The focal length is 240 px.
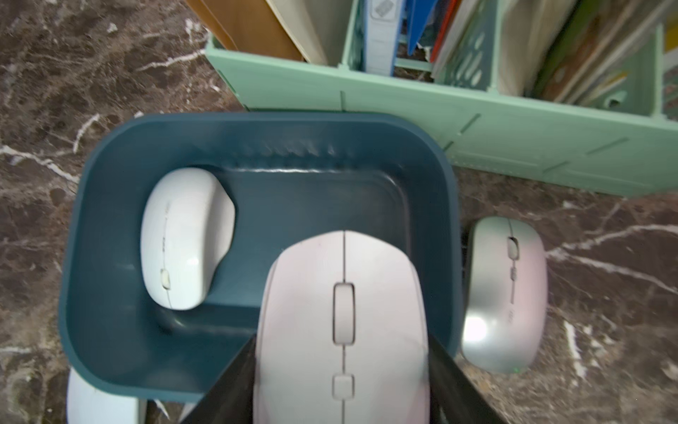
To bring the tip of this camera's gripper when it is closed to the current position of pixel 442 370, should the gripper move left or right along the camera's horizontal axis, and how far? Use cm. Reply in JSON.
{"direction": "right", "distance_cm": 3.3}

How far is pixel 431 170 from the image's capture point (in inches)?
6.15

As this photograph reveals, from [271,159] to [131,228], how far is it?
11.9 cm

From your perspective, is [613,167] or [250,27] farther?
[613,167]

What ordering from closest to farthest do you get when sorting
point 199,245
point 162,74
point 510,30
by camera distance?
point 510,30 → point 199,245 → point 162,74

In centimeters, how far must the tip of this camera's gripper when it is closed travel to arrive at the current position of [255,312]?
13.2

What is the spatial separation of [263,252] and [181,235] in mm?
64

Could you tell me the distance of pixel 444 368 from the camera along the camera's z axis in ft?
0.244

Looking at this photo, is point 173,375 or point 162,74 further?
point 162,74

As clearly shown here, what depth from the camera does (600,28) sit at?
0.383 ft

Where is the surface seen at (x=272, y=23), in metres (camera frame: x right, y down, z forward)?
(-0.042, -0.116, 0.155)

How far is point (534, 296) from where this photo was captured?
173mm

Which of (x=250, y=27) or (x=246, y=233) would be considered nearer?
(x=250, y=27)

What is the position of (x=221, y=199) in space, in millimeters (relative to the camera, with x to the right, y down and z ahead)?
(-97, -11, 201)

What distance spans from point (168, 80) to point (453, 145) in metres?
0.277

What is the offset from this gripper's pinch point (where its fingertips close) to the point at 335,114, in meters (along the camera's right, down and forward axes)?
(-0.001, -0.110, 0.057)

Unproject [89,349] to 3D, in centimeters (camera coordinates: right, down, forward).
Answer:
(-15.6, 8.0, 14.9)

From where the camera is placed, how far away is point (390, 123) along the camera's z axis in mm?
149

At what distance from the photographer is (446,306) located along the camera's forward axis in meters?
0.144

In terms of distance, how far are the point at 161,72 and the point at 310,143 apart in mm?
191

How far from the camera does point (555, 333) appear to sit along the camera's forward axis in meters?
0.191

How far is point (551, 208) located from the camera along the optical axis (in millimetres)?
203

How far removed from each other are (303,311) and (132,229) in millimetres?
187

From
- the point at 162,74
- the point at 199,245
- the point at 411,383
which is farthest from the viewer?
the point at 162,74

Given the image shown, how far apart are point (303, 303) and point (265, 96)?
0.470 feet

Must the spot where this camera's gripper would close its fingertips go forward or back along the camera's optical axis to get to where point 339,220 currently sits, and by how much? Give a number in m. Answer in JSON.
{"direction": "forward", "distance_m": 0.115}

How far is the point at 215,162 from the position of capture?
0.212 m
